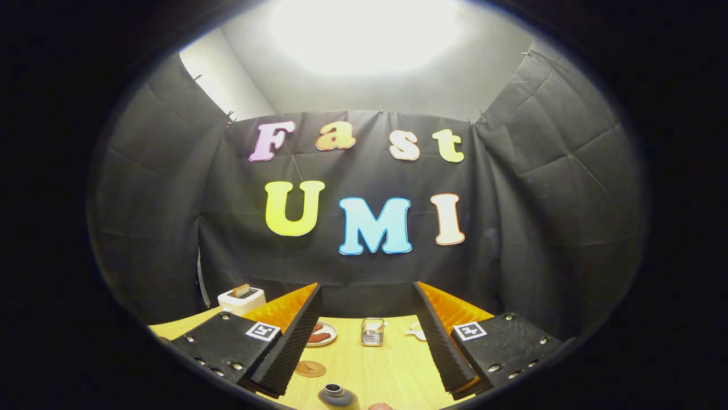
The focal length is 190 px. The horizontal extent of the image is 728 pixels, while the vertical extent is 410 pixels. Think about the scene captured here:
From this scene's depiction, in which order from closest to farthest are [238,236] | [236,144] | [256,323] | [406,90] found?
[256,323] < [238,236] < [236,144] < [406,90]

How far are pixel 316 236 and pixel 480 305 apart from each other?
93.1 centimetres

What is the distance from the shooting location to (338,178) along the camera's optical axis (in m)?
0.918

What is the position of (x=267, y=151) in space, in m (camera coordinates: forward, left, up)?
(0.979, 0.637, 0.434)

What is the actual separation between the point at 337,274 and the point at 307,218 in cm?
33.6

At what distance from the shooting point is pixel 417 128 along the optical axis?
1.019 m

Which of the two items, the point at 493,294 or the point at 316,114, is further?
the point at 316,114

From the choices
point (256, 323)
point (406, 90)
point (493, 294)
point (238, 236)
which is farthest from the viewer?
point (406, 90)

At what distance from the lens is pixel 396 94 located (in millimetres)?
1986

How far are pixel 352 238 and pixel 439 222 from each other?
42.5cm

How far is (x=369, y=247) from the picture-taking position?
2.703 ft

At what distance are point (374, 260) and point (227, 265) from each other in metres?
0.849

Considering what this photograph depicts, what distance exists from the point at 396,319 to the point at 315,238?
566 mm

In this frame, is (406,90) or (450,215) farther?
(406,90)

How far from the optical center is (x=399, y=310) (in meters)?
0.753

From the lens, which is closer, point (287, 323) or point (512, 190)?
point (287, 323)

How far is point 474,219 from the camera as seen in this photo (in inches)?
34.05

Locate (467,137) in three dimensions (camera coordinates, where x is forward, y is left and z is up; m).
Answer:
(1.008, -0.642, 0.563)

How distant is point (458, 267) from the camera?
31.50 inches

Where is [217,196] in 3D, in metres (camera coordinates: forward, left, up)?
(0.894, 0.969, 0.115)

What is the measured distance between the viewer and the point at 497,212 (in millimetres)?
815

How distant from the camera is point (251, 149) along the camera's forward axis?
98.0 cm

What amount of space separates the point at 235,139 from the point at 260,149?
34.1cm
